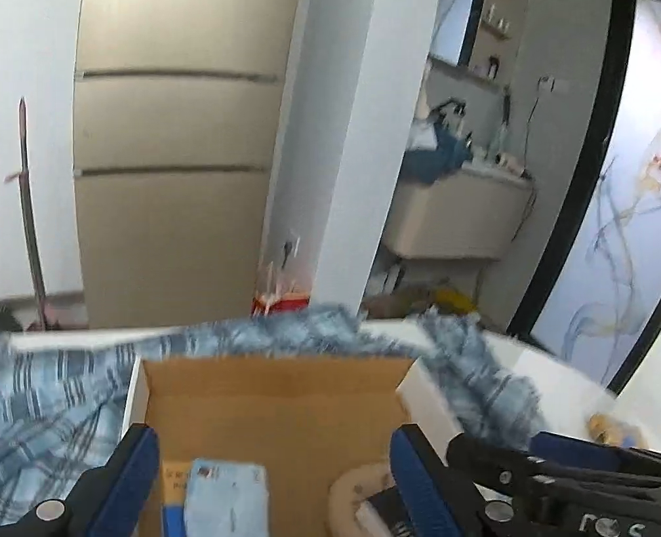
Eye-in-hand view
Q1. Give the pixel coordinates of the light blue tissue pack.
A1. <229, 526>

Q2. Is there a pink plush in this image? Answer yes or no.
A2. No

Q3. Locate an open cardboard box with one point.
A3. <276, 406>

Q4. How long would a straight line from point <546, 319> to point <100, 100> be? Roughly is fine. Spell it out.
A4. Two hundred thirteen centimetres

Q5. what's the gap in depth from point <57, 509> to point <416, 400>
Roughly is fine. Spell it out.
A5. Twenty-eight centimetres

